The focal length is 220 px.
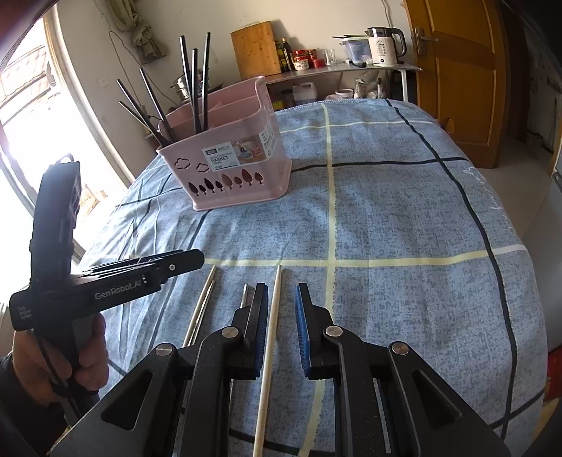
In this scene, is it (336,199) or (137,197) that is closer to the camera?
(336,199)

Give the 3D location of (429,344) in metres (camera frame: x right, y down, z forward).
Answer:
(0.108, 0.079, 0.114)

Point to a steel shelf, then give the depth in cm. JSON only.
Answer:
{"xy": [344, 69], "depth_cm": 85.1}

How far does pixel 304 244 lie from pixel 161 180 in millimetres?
393

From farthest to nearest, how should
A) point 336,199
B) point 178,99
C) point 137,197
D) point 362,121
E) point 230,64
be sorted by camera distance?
point 178,99
point 230,64
point 137,197
point 362,121
point 336,199

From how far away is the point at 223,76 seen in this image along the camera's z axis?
1319mm

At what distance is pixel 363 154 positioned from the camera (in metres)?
0.281

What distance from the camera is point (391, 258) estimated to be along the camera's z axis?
16.9 centimetres

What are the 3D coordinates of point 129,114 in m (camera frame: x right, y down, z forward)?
(-1.078, -0.869, 1.081)

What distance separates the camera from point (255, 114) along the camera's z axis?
196 millimetres

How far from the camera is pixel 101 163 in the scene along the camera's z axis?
111.0cm

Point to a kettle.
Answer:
[385, 46]

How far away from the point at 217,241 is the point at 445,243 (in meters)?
0.244

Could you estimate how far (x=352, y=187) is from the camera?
9.48 inches

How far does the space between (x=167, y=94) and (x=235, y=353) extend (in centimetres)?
203.8

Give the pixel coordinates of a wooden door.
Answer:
[460,70]

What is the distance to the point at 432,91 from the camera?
2.735 ft

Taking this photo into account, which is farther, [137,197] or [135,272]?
[137,197]

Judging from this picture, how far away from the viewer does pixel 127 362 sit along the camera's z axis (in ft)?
0.542

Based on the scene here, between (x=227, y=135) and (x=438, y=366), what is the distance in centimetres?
28.5
